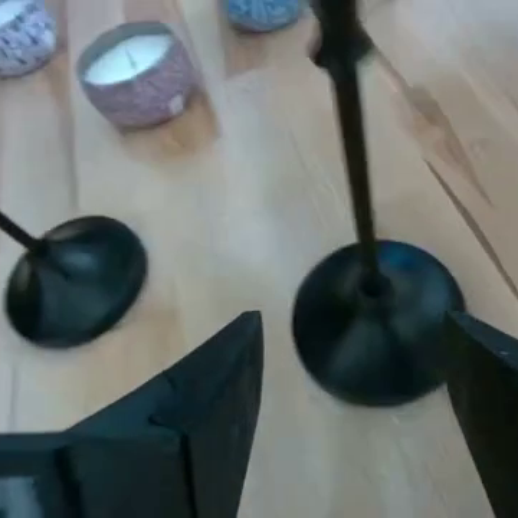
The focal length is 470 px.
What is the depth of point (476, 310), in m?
0.185
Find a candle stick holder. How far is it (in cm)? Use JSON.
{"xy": [376, 297], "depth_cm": 17.8}
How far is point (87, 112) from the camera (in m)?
0.297
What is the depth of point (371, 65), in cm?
27.3
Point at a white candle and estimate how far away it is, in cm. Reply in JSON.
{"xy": [137, 52], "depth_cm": 26.0}
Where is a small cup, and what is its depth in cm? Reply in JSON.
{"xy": [2, 28], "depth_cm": 30.7}
